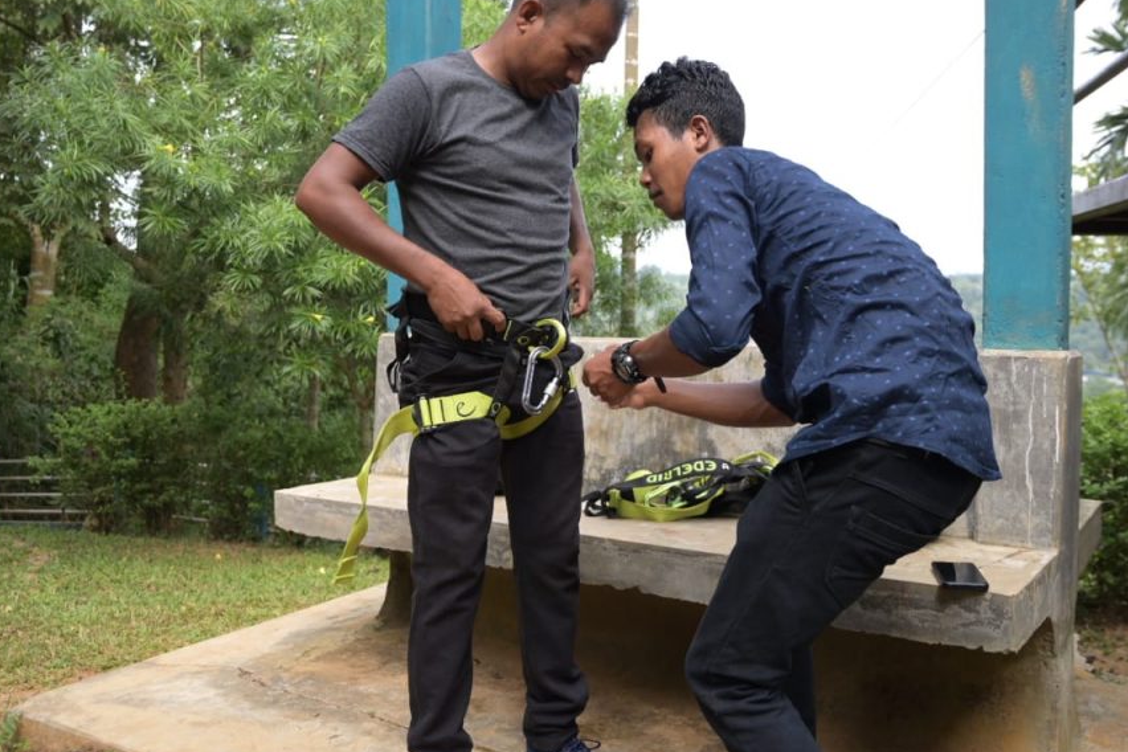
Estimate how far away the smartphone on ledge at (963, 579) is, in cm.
254.1
